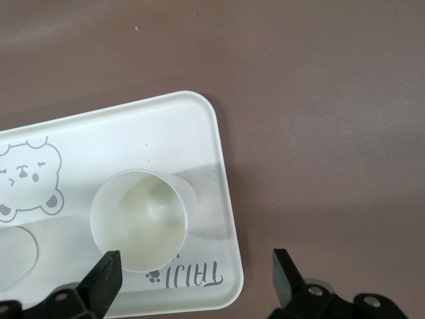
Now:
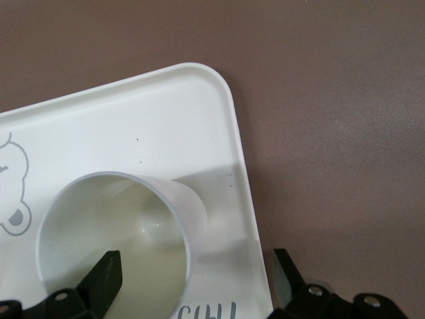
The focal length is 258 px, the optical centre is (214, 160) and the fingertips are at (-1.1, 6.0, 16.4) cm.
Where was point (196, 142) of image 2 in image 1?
[189, 147]
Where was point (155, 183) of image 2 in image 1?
[161, 177]
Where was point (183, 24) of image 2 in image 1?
[180, 60]
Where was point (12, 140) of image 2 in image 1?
[48, 142]
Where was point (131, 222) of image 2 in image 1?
[142, 204]
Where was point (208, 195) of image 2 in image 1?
[198, 186]
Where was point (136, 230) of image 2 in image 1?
[146, 210]
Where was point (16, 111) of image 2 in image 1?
[52, 122]
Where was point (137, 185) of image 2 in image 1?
[148, 178]
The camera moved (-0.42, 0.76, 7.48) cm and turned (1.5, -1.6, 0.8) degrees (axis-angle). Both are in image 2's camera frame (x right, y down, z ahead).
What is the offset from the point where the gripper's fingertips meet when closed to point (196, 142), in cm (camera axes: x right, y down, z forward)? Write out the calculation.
Same point in image 1: (189, 147)
Lens distortion: small
Without the rotation = (189, 147) rotated by (-1.5, 1.6, -0.8) degrees = (196, 154)
Shift in y = 154 - 142 = 12 px
Pixels from centre = 154 - 160 = -6 px
Depth = (focal length · move down - pixels from centre · move ahead) / shift = (258 · 0.76 - (-6) · 7.48) / 12 = (196.08 - (-44.88)) / 12 = 240.96 / 12 = 20.1 cm
Right of the camera = (x - centre x) · depth / focal length = (196 - 214) · 20.1 / 258 = -1.4 cm
Down from the camera = (y - centre y) · depth / focal length = (142 - 160) · 20.1 / 258 = -1.4 cm
Offset = (right, down, depth) - fingertips = (-1.4, -1.4, 20.1) - (-1.1, 6.0, 16.4) = (-0.3, -7.4, 3.7) cm
Is that point where the fingertips would close? no
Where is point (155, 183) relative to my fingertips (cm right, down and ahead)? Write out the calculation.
Same point in image 1: (161, 177)
Lens distortion: small
Without the rotation = (161, 177) rotated by (-1.5, 1.6, -0.8) degrees = (169, 184)
Shift in x = 169 - 155 = 14 px
Pixels from centre = 169 - 214 = -45 px
Depth = (focal length · move right - pixels from centre · move ahead) / shift = (258 · (-0.42) - (-45) · 7.48) / 14 = (-108.36 - (-336.6)) / 14 = 228.24 / 14 = 16.3 cm
Right of the camera = (x - centre x) · depth / focal length = (155 - 214) · 16.3 / 258 = -3.7 cm
Down from the camera = (y - centre y) · depth / focal length = (183 - 160) · 16.3 / 258 = 1.5 cm
Offset = (right, down, depth) - fingertips = (-3.7, 1.5, 16.3) - (-1.1, 6.0, 16.4) = (-2.6, -4.5, -0.1) cm
Is that point where the fingertips would close? no
